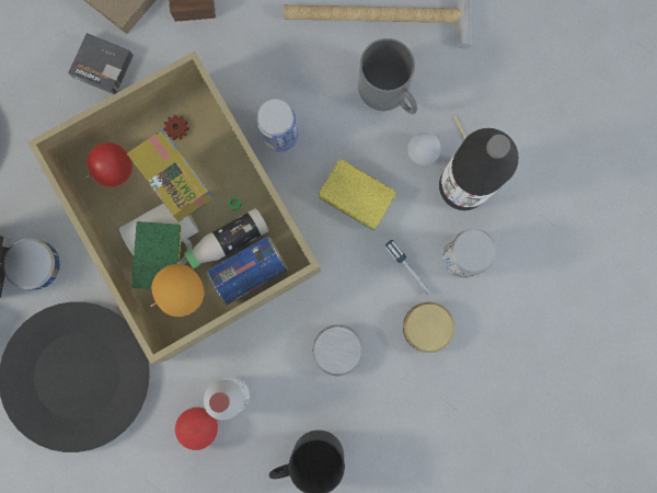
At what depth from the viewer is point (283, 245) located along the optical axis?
140.1cm

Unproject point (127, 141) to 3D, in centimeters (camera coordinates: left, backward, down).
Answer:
(34.6, -142.2, -18.0)

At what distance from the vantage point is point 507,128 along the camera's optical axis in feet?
4.663

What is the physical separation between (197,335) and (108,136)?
402 millimetres

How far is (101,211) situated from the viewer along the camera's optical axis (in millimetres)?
1410

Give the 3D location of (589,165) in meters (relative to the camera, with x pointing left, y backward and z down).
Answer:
(-0.458, -1.413, -0.141)

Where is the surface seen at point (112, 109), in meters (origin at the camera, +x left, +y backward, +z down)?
(0.348, -1.333, -0.222)

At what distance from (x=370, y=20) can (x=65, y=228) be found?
63.8 cm

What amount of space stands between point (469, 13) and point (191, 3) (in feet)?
1.574

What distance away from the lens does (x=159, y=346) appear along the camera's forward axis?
134.1cm

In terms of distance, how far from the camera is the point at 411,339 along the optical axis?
135.1cm

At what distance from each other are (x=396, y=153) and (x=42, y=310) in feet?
2.146

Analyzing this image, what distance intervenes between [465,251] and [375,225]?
0.169 metres

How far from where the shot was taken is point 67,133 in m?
1.328

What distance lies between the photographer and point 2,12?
1.451m

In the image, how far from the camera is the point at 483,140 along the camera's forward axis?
1.139m

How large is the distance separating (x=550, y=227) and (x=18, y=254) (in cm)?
90.0

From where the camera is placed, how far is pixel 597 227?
4.599ft
